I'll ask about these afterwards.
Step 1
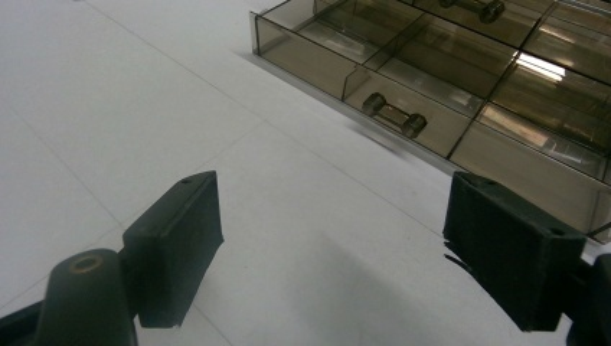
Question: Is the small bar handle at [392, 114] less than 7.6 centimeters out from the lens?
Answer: Nope

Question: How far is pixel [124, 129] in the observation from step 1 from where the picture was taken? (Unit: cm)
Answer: 17.8

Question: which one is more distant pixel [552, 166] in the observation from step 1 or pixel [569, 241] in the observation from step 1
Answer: pixel [552, 166] in the observation from step 1

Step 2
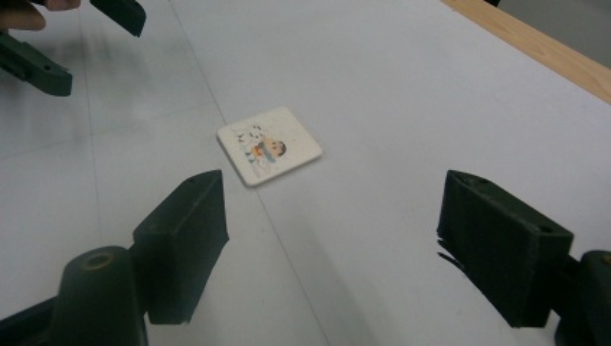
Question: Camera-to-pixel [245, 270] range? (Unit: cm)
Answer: 16.8

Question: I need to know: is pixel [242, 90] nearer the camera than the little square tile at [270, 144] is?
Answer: Nope

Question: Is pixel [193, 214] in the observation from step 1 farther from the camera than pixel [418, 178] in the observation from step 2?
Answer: Nope

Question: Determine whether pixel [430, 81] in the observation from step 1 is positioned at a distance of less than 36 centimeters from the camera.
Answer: Yep

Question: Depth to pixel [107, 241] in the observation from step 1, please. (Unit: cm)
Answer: 13.8

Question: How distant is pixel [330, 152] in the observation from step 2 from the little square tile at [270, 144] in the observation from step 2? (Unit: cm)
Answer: 4.2

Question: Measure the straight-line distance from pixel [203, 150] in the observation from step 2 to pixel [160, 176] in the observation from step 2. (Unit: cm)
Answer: 3.3

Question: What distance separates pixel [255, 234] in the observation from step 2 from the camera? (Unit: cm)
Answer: 18.1

